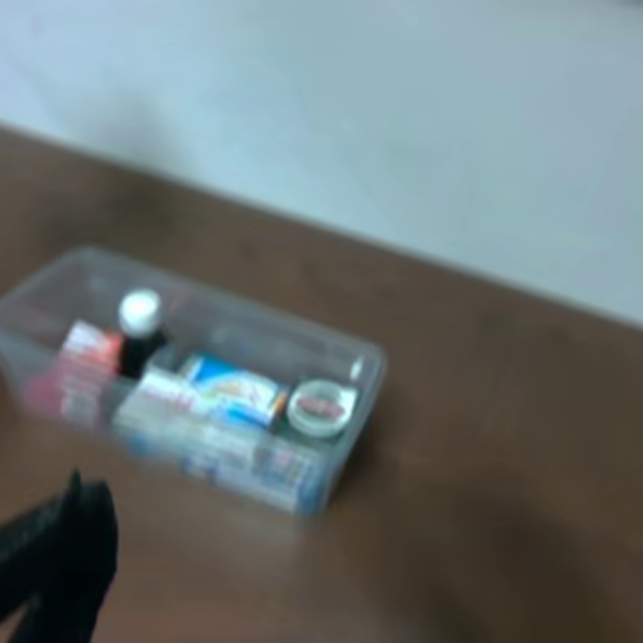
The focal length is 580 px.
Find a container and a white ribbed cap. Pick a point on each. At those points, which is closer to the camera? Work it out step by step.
Container: at (295, 350), depth ~ 55.3 cm
White ribbed cap: at (141, 311), depth ~ 48.5 cm
Depths: 48.5 < 55.3
Answer: white ribbed cap
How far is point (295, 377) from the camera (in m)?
0.573
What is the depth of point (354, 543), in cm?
48.3
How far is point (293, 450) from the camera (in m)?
0.433
